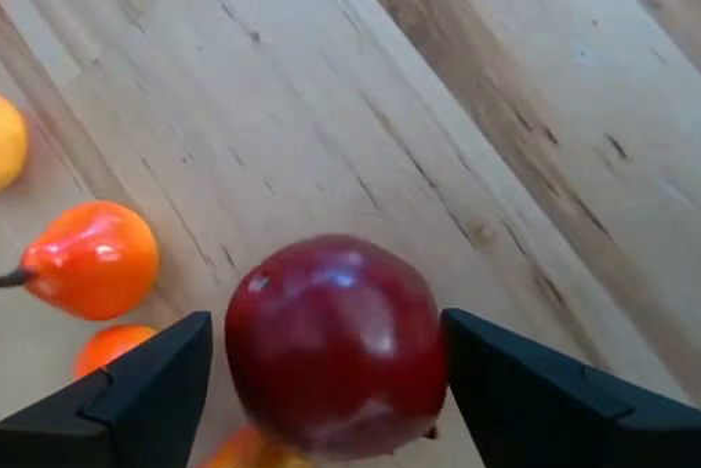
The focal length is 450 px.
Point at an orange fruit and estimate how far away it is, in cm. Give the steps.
Position in the image: (119, 338)
Edges: (75, 365), (139, 326)
Span in the image = sqrt((139 - 75)^2 + (365 - 326)^2) = 75 px
Real span: about 2.0 cm
Distance from the camera = focal length * real span / span in the image = 450 * 2.0 / 75 = 12.0 cm
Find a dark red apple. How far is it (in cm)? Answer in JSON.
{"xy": [336, 347], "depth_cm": 8.2}
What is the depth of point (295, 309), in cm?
8.5
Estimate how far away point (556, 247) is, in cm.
11.0
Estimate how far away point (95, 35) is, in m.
0.134
